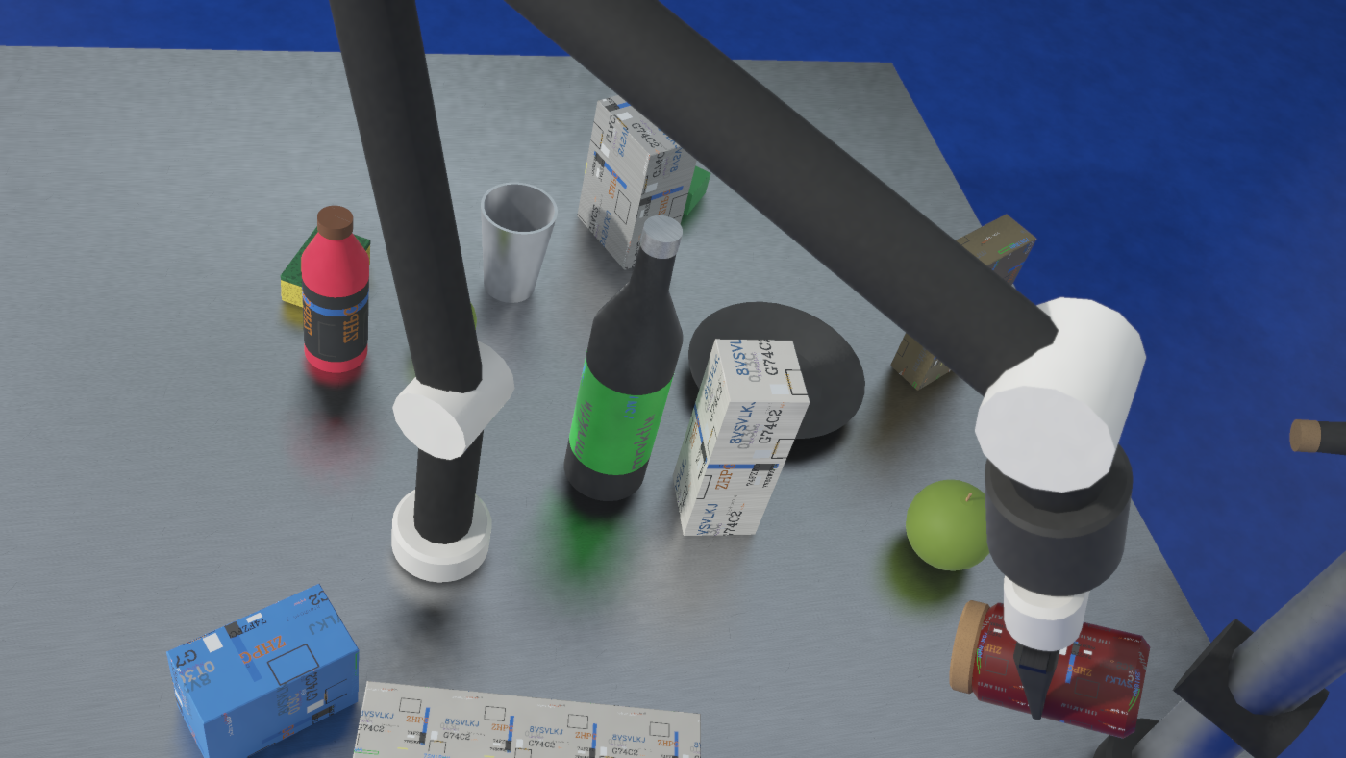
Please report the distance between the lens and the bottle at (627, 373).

~104.3 cm

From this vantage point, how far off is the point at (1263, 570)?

~207.2 cm

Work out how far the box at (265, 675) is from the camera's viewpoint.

~91.4 cm

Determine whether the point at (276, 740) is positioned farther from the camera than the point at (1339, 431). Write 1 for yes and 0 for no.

0

